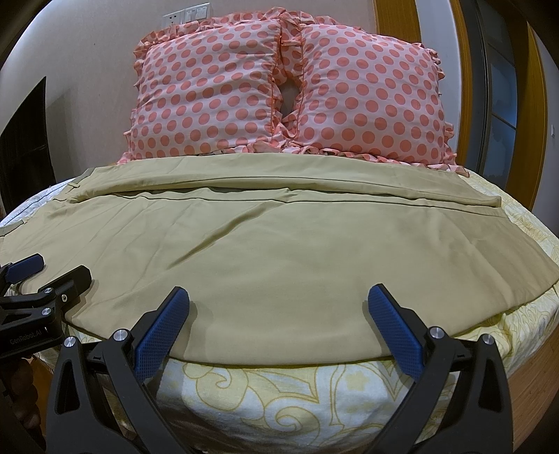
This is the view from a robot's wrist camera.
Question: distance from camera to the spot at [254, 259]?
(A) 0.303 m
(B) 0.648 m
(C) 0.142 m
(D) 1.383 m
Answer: (C)

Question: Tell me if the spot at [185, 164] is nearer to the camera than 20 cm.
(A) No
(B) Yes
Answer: (A)

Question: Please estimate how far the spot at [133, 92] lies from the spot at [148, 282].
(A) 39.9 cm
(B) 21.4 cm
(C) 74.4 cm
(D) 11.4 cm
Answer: (C)

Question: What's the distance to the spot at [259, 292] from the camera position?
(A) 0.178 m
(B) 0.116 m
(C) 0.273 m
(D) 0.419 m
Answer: (B)

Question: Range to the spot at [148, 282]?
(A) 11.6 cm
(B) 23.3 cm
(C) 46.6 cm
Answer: (A)

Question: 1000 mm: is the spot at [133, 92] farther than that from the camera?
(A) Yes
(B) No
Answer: (B)

